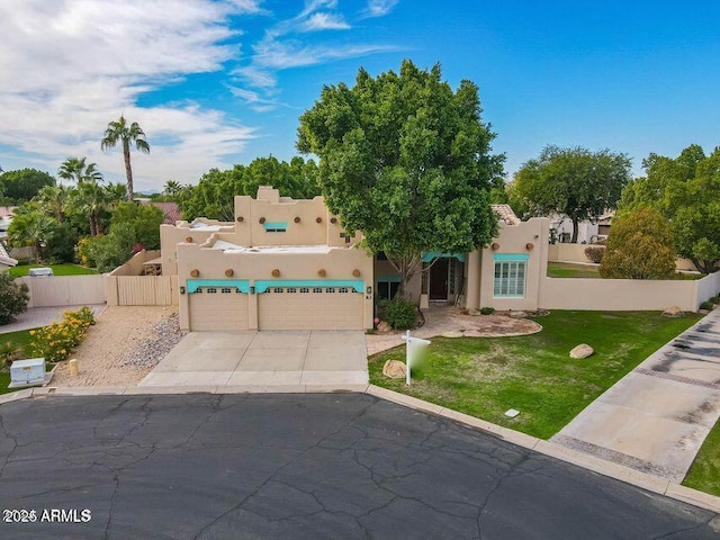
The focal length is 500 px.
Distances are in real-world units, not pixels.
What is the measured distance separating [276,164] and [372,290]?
27631mm

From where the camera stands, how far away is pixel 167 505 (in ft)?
29.5

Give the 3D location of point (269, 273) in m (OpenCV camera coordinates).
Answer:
(-3.83, 0.17, 21.06)

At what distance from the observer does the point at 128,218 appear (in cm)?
4175

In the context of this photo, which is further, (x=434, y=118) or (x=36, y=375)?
(x=434, y=118)

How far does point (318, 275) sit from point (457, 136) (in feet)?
25.9

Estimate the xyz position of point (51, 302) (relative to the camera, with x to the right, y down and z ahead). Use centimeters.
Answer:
(-1629, 169, 2628)

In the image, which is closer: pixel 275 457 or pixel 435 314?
pixel 275 457

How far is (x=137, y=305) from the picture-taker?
84.4 ft

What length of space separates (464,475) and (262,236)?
20.1 meters

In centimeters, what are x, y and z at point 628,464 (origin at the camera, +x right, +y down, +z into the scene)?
(563, 407, 1045)

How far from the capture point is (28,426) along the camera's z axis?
12383 mm

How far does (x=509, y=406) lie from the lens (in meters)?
13.3

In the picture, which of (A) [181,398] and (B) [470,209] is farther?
(B) [470,209]

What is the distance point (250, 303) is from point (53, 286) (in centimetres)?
1260

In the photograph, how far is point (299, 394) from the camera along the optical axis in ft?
47.8

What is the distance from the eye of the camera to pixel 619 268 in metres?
25.2

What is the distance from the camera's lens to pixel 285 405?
44.9 feet

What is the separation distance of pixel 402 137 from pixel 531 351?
917cm

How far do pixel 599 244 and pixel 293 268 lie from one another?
36.8 m

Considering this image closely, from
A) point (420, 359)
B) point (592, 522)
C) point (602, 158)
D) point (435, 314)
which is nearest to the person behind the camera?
point (592, 522)

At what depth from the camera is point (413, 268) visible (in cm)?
2242

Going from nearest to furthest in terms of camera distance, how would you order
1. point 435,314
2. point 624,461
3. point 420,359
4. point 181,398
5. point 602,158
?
point 624,461 → point 181,398 → point 420,359 → point 435,314 → point 602,158
